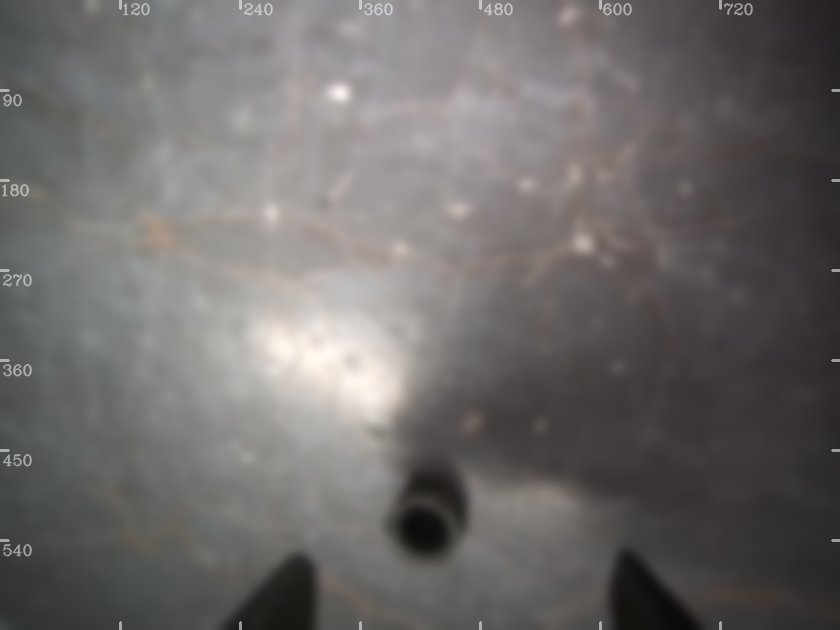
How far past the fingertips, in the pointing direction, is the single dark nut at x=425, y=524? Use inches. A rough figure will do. 1 inch
